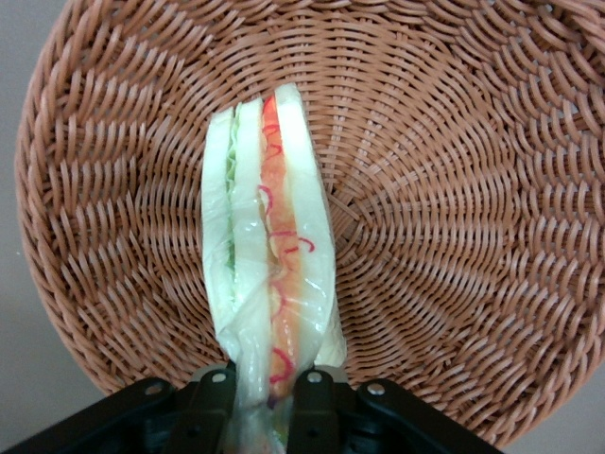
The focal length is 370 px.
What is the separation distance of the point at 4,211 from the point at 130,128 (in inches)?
4.47

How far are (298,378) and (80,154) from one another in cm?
15.3

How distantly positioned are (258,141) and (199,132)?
2.31 inches

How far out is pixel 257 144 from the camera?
159mm

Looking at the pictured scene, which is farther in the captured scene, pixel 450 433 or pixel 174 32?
pixel 174 32

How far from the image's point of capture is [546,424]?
25.4 cm

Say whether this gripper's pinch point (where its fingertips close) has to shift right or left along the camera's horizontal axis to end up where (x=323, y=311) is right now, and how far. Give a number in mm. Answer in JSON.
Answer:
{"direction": "right", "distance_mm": 19}

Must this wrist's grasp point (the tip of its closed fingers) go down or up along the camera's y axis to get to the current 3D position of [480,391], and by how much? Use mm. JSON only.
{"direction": "down", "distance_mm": 36}

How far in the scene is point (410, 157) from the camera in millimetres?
200

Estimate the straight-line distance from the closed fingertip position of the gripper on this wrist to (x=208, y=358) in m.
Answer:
0.087

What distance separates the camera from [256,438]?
113mm

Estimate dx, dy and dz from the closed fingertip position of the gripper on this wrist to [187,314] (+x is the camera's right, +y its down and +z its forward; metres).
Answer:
(-0.061, -0.001, 0.066)

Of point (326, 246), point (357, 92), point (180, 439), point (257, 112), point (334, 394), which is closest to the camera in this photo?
point (180, 439)

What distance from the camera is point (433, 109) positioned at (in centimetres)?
19.3

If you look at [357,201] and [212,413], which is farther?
[357,201]

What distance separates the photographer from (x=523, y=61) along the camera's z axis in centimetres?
16.6

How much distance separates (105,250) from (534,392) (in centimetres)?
23.9

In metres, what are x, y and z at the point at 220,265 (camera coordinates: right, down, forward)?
(-0.032, 0.012, 0.137)

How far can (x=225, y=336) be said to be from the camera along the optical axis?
125mm

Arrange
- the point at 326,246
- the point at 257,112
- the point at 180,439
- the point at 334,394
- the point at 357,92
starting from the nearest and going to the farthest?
the point at 180,439 < the point at 334,394 < the point at 326,246 < the point at 257,112 < the point at 357,92

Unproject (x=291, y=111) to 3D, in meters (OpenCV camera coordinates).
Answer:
(-0.006, -0.053, 0.162)

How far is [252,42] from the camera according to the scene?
0.190 meters

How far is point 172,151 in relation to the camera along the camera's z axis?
0.205m

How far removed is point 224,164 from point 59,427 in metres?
0.107

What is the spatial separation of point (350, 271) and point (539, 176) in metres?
0.112

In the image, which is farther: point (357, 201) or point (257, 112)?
point (357, 201)

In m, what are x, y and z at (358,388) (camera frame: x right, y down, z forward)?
(0.016, 0.048, 0.112)
